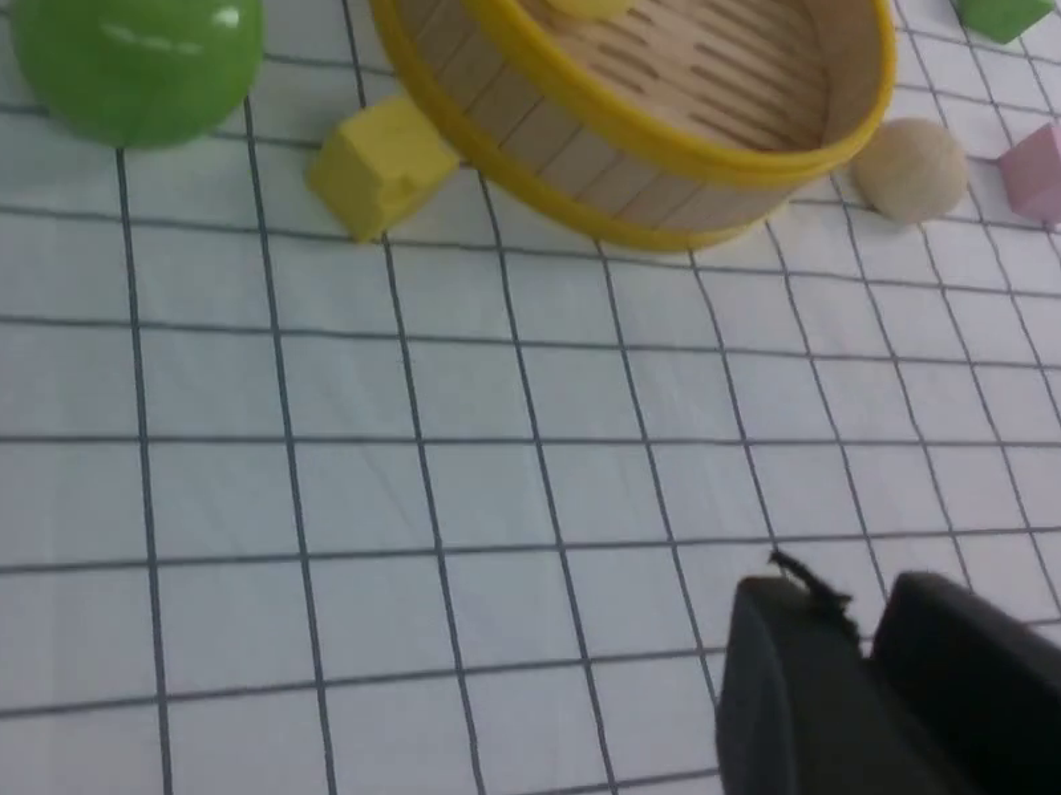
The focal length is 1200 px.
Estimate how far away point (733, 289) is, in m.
0.499
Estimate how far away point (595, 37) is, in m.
0.478
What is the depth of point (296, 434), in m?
0.387
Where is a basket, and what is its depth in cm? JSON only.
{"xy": [588, 124], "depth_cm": 42.0}
